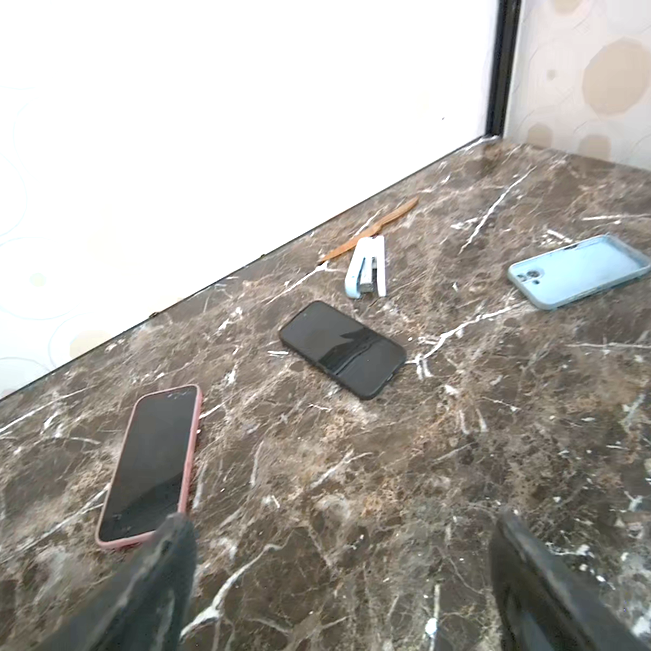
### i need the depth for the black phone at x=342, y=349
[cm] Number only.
41.6

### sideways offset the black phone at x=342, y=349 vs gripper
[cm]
0.4 right

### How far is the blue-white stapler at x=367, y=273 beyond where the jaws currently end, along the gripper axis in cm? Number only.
39.5

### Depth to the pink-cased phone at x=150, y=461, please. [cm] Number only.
35.4

